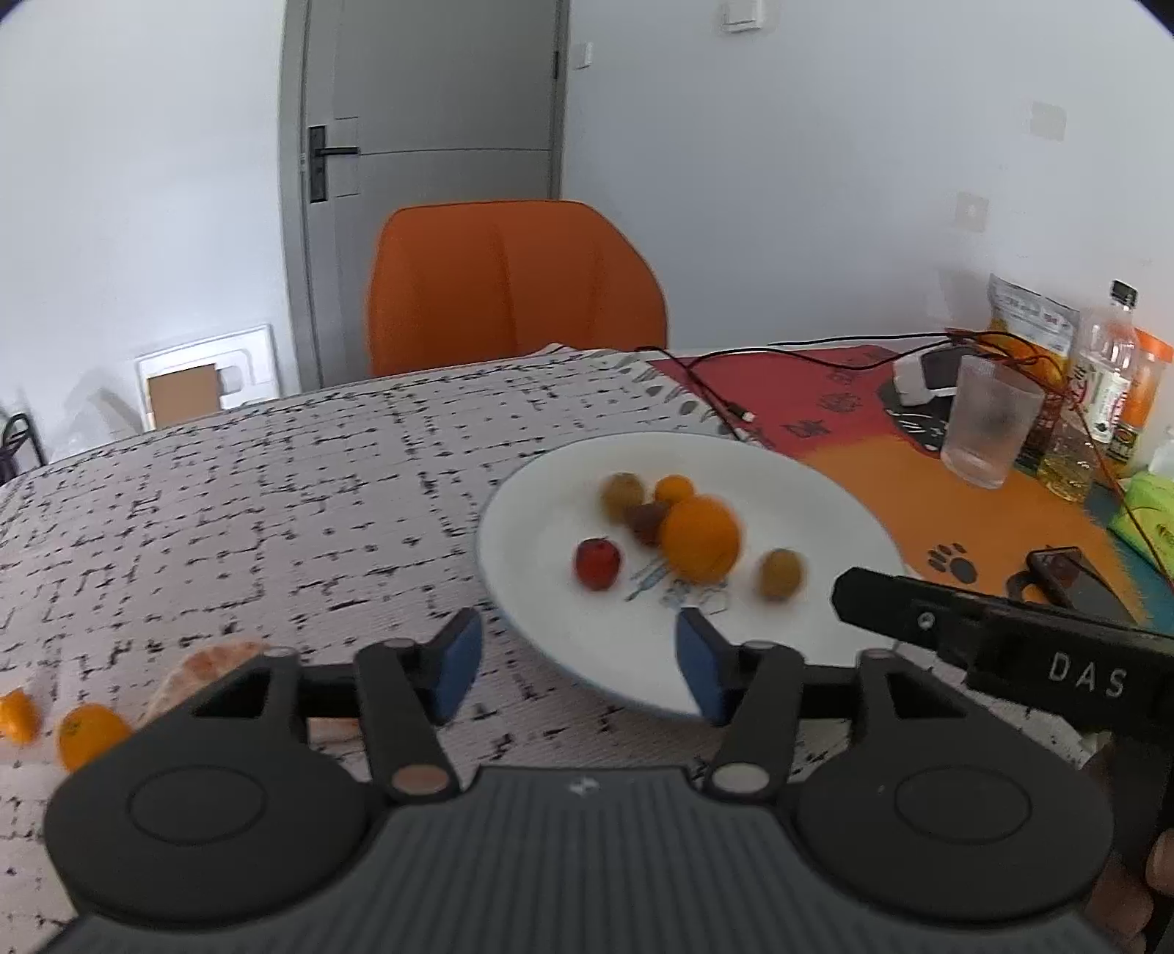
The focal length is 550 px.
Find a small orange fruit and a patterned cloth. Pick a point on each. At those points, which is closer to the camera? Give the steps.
Small orange fruit: pixel (698, 531), depth ≈ 25.4 cm
Patterned cloth: pixel (315, 525), depth ≈ 29.4 cm
Compare the depths: 25.4 < 29.4
Closer to the camera: small orange fruit
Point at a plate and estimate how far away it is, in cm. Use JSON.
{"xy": [613, 637], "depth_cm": 23.9}
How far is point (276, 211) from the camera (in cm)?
124.8
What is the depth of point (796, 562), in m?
0.248
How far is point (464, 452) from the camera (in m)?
0.374
